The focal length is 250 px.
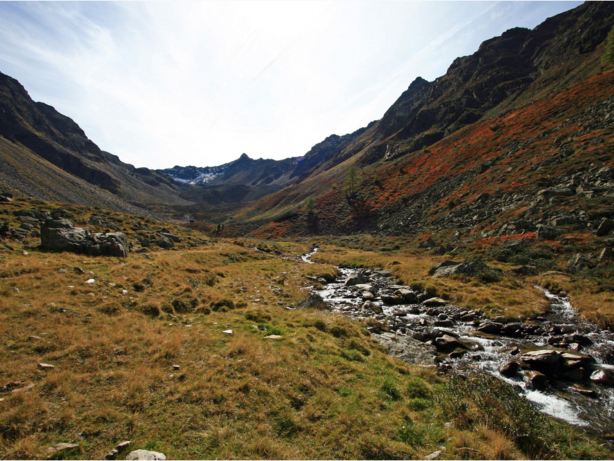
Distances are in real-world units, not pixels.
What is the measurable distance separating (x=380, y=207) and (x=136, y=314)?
211 ft

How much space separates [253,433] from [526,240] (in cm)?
3072

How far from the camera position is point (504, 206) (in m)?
35.2

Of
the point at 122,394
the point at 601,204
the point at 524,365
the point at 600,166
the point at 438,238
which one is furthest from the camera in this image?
the point at 438,238

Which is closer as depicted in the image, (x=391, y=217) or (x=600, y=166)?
(x=600, y=166)

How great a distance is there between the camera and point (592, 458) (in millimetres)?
6196

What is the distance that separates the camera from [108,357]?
755cm

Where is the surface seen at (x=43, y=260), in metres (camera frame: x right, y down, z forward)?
(-14.45, 1.68, 13.92)

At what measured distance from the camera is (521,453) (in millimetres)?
5827

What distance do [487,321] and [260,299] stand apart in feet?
44.9

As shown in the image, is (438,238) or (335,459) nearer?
(335,459)

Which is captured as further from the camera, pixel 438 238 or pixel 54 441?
pixel 438 238

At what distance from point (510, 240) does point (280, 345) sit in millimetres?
28826

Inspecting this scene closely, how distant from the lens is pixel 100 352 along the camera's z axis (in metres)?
7.69

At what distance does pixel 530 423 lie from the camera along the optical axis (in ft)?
21.7

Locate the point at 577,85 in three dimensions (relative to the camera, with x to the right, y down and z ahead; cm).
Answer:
(6415, -3430, 6025)

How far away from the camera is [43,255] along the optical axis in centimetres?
1547

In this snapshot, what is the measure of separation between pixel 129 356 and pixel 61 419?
2719 mm

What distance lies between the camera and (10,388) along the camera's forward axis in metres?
5.78

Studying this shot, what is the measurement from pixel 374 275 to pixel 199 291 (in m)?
17.9

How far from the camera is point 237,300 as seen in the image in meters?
15.4

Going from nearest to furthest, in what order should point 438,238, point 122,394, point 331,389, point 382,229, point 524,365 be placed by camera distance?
point 122,394, point 331,389, point 524,365, point 438,238, point 382,229

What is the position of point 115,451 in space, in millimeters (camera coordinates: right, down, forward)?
(-3557, 4117, 4725)
